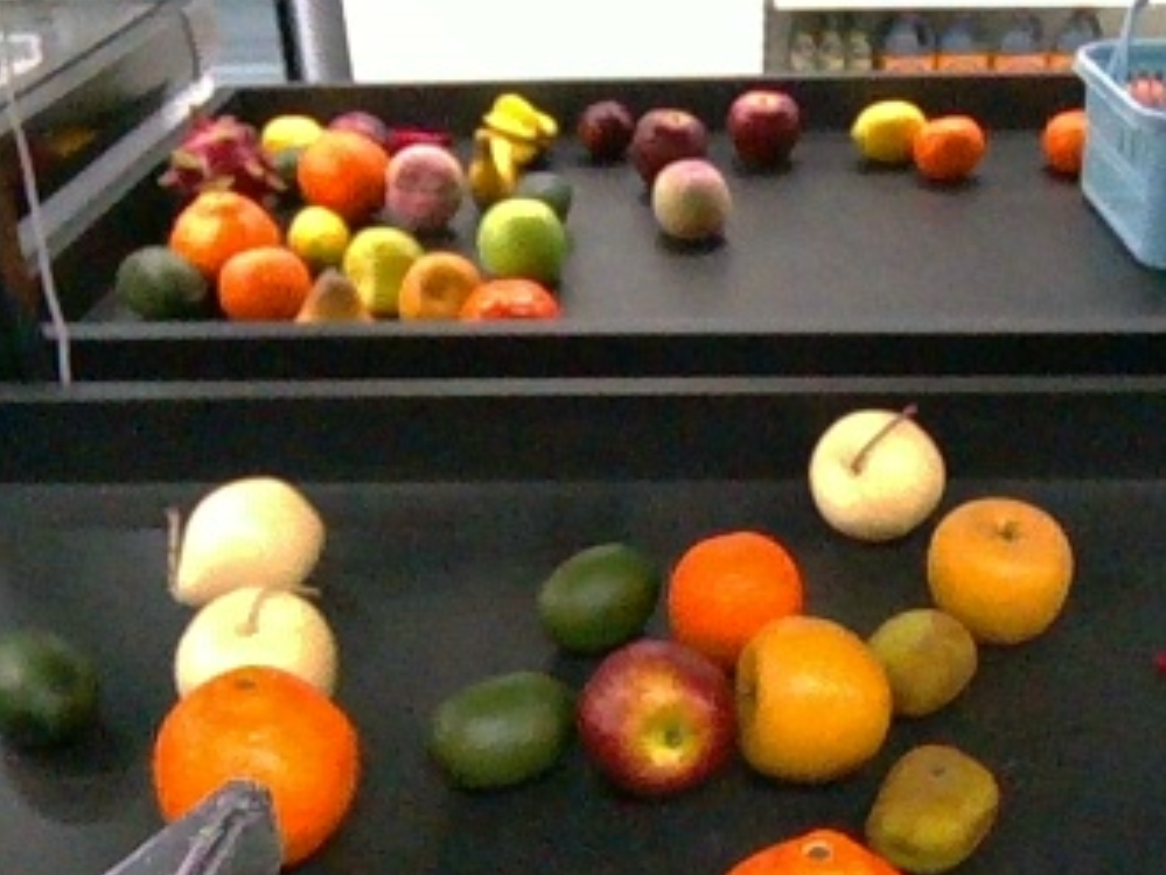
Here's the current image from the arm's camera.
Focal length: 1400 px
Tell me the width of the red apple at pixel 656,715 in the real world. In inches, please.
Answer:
3.0 in.
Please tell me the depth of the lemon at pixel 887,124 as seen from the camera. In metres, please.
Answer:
1.605 m.
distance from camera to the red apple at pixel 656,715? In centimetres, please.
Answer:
68.7 cm.
